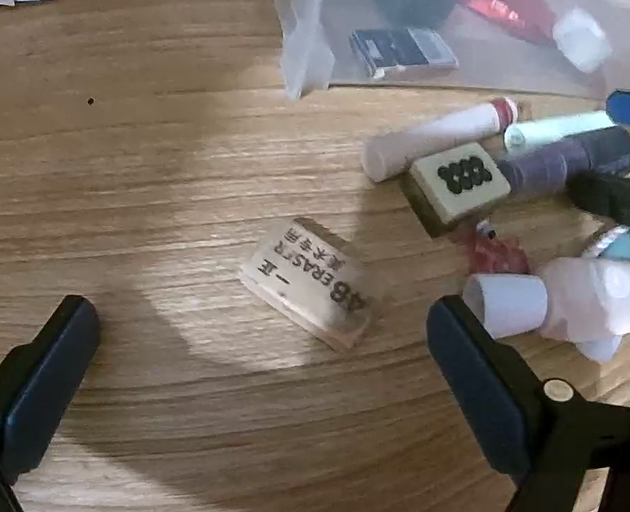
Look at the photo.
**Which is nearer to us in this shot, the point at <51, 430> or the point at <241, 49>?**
point at <51, 430>

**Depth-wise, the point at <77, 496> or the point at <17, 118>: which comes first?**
point at <77, 496>

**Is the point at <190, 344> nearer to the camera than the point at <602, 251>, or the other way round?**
point at <190, 344>

